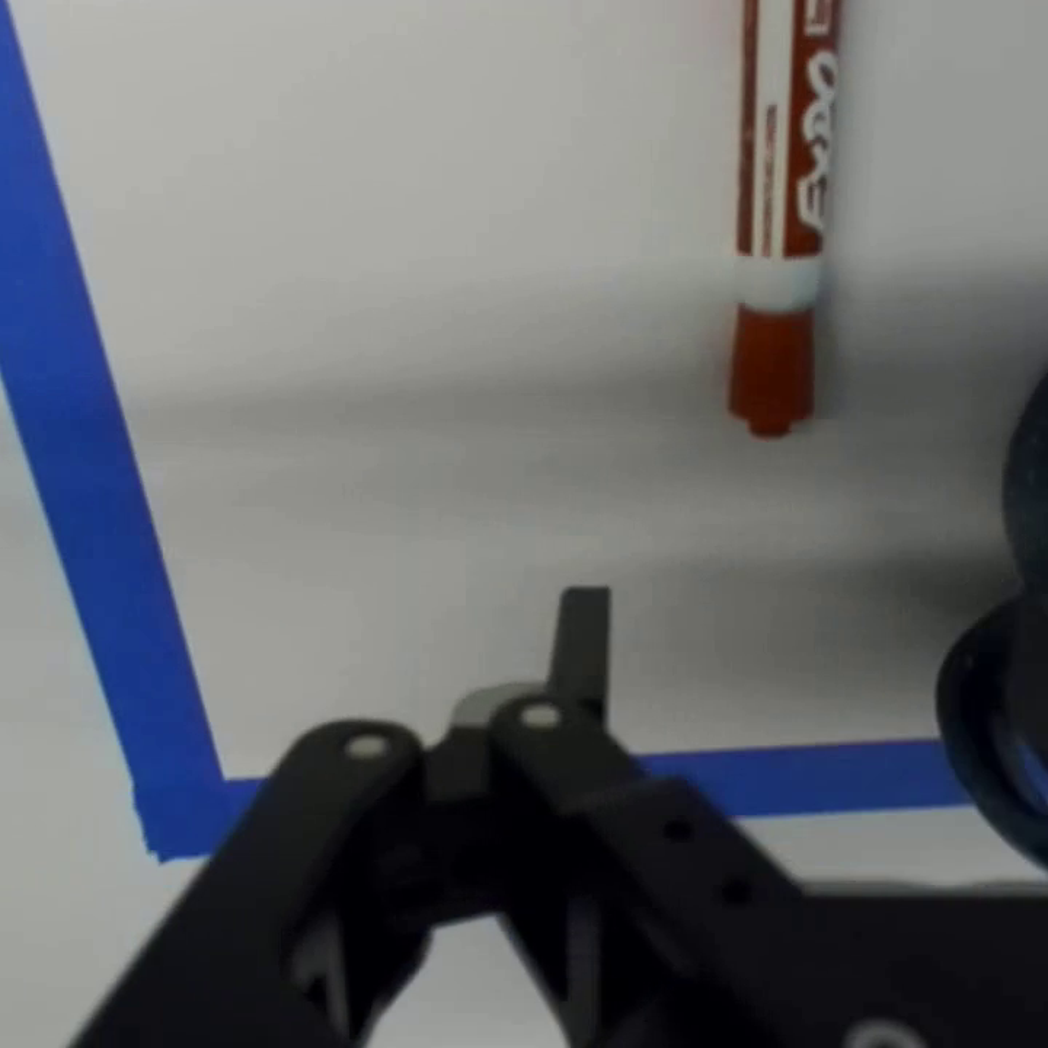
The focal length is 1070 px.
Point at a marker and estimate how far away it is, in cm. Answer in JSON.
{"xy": [783, 383], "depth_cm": 22.4}
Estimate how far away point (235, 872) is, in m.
0.095
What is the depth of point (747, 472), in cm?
24.6
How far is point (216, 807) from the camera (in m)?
0.288
